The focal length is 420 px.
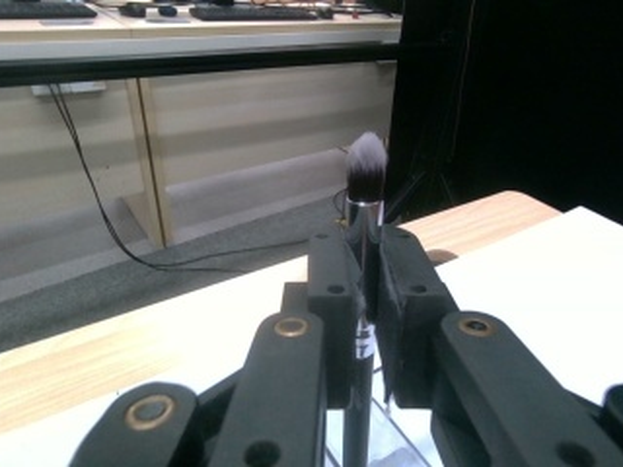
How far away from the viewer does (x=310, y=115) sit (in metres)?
1.64

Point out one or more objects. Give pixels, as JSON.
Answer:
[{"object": "makeup brush", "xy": [366, 179]}]

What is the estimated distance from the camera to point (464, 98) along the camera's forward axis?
4.575 ft

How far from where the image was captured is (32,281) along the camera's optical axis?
1375 millimetres

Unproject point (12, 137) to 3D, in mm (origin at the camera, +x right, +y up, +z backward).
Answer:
(-771, 249, -1097)

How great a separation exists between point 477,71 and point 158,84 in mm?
983

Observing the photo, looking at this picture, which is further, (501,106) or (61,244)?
(61,244)

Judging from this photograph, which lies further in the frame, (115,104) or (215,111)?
(215,111)

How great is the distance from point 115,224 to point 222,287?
130.7 centimetres

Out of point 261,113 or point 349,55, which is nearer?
point 349,55

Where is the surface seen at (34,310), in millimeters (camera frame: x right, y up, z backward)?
(-840, -233, -1288)

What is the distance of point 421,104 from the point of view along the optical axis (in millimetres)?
1344

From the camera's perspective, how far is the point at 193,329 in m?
0.38

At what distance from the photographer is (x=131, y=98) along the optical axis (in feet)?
4.01

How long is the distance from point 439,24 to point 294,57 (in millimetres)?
510

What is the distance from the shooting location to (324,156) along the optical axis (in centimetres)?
205.7

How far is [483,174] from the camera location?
141.2cm

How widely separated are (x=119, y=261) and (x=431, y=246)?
1.29 m
